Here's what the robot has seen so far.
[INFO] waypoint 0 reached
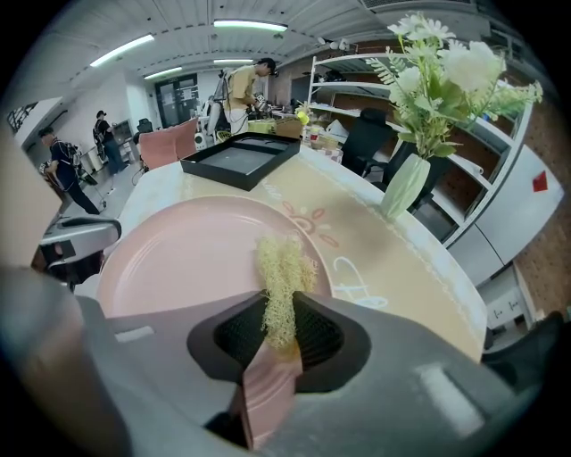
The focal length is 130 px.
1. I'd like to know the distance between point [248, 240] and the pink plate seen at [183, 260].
0.084 meters.
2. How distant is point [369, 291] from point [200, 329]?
0.168 meters.
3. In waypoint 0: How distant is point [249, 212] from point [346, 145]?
1.661 meters.
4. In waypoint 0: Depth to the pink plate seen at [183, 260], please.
0.137 meters.
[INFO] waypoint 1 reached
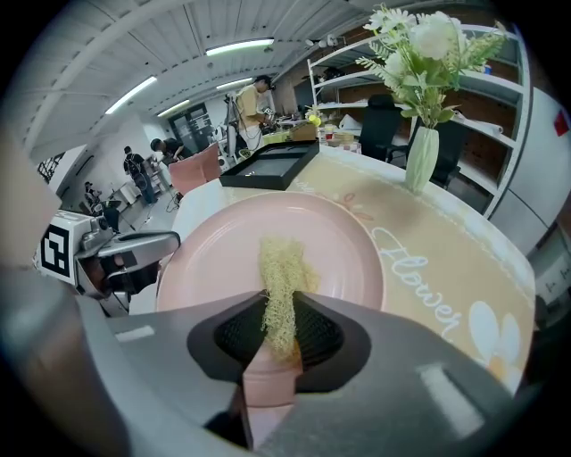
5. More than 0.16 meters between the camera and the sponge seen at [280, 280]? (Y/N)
N.
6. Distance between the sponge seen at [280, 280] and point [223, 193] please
0.319 meters.
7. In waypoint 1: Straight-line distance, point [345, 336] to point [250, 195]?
0.306 meters.
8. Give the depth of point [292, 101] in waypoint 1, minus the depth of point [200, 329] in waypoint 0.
3.369 meters.
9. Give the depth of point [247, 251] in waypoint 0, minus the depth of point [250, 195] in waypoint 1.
-0.154 meters.
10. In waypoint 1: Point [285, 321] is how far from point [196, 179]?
1.640 meters.
